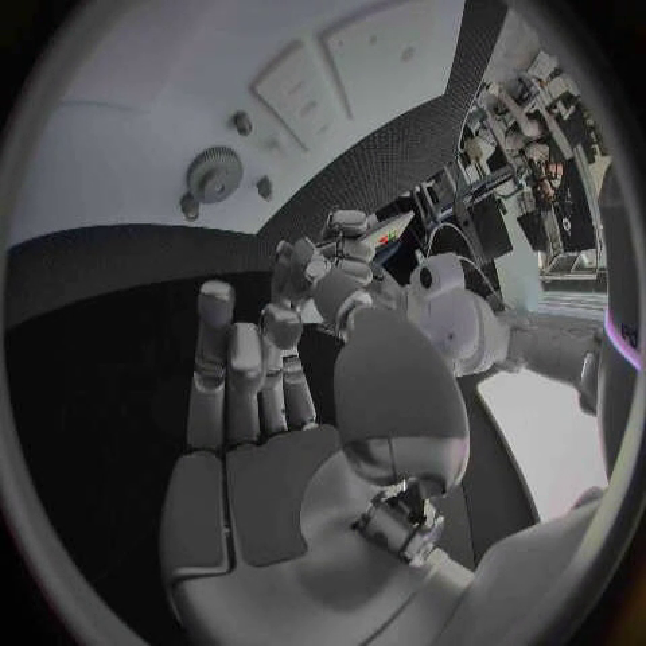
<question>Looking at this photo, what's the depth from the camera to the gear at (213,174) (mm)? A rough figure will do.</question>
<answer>138</answer>
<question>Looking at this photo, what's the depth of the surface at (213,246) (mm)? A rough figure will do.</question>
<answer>278</answer>
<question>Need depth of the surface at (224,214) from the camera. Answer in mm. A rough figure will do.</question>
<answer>222</answer>
